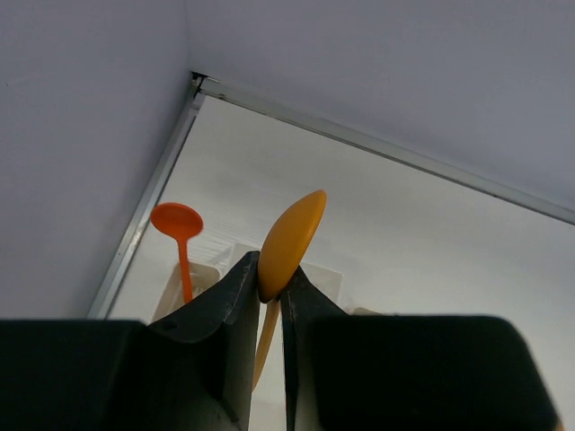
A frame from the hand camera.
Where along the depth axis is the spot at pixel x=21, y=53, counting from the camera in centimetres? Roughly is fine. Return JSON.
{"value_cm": 21}
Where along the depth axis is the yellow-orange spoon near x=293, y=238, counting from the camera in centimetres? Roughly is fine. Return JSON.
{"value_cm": 12}
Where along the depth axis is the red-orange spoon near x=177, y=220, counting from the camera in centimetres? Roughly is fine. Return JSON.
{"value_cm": 28}
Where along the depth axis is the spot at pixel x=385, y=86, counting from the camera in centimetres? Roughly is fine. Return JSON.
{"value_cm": 45}
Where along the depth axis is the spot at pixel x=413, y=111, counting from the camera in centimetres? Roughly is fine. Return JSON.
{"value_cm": 48}
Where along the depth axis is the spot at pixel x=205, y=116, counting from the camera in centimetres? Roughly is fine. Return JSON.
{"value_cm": 51}
